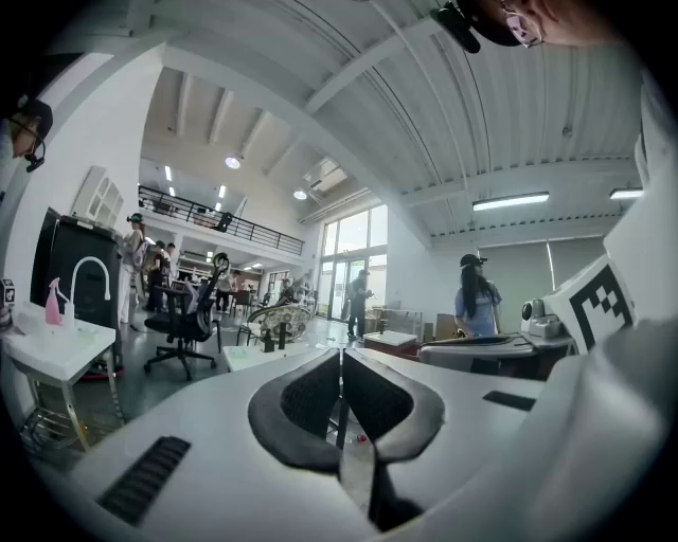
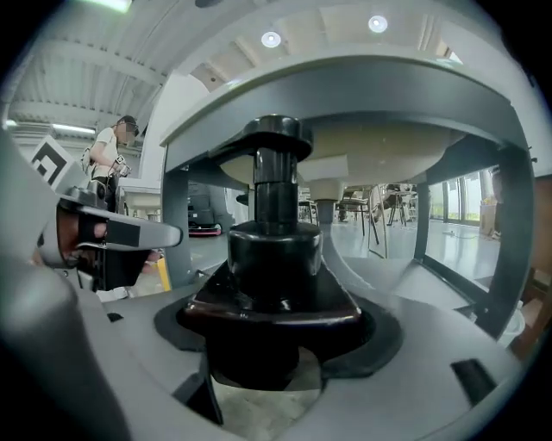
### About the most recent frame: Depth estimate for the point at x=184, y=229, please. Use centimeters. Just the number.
28

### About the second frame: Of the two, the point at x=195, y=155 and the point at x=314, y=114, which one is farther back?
point at x=195, y=155

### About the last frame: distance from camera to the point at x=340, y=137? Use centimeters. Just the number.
14

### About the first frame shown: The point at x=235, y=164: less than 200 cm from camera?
Nope.

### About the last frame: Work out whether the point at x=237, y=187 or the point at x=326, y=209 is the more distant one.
point at x=237, y=187

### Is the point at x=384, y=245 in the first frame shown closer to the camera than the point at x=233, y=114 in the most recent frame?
Nope.

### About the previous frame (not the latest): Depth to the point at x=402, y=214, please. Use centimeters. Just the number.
255

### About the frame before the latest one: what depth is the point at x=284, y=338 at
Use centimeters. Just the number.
96

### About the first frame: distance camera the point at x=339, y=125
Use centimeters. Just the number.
133

